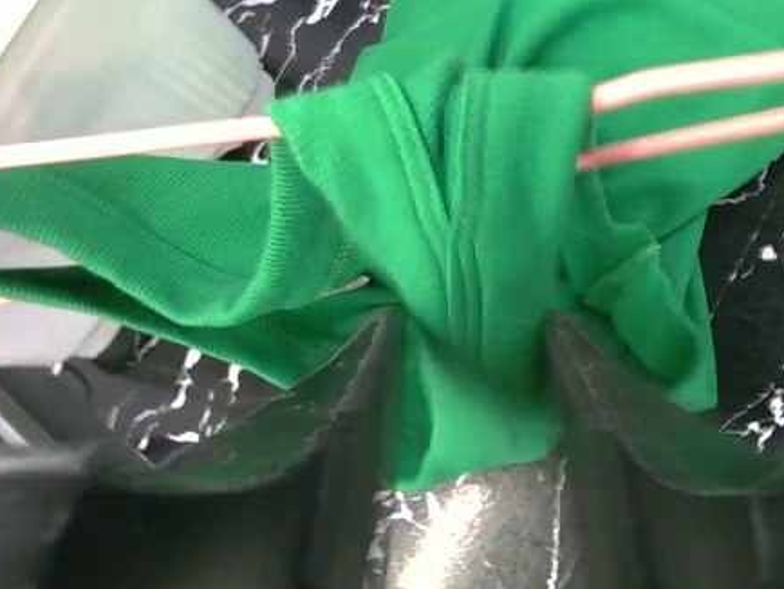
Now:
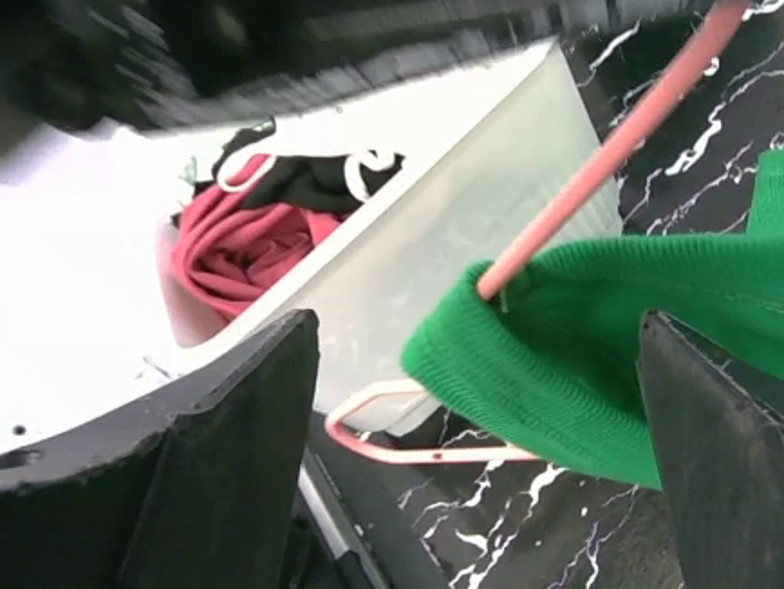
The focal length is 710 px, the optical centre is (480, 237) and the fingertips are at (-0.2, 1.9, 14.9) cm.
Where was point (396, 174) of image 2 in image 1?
out of view
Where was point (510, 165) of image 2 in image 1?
[95, 51]
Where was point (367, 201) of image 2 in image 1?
out of view
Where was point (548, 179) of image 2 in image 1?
[151, 57]
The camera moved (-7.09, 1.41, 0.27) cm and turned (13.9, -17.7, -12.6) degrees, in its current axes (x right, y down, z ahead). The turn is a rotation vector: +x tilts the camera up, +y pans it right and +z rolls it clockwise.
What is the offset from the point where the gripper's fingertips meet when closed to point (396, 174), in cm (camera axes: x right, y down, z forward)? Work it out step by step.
Same point in image 1: out of view, so can't triangulate
Depth ≈ 37.6 cm
Right of the camera = (x - centre x) * depth / focal length = (396 - 480) * 37.6 / 710 = -4.4 cm
Down from the camera = (y - centre y) * depth / focal length = (174 - 237) * 37.6 / 710 = -3.3 cm
Offset = (right, down, depth) - fingertips = (-4.4, -3.3, 37.6) - (-0.2, 1.9, 14.9) = (-4.2, -5.2, 22.7) cm
Would the fingertips close on that exact spot? no
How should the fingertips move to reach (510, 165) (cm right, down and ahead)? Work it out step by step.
Same point in image 1: (95, 51)
Lens distortion: small
Without the rotation = (95, 51) rotated by (-13.9, 17.7, 12.6) degrees = (378, 190)
Disparity in x = 378 - 510 = -132 px
Pixels from centre = 378 - 480 = -102 px
Depth = (focal length * move right - pixels from centre * move ahead) / disparity = (710 * (-7.09) - (-102) * 0.27) / (-132) = (-5033.9 - (-27.54)) / (-132) = -5006.36 / (-132) = 37.9 cm
Right of the camera = (x - centre x) * depth / focal length = (510 - 480) * 37.9 / 710 = 1.6 cm
Down from the camera = (y - centre y) * depth / focal length = (165 - 237) * 37.9 / 710 = -3.8 cm
Offset = (right, down, depth) - fingertips = (1.6, -3.8, 37.9) - (-0.2, 1.9, 14.9) = (1.8, -5.7, 23.0) cm
Would the fingertips close on that exact spot? no
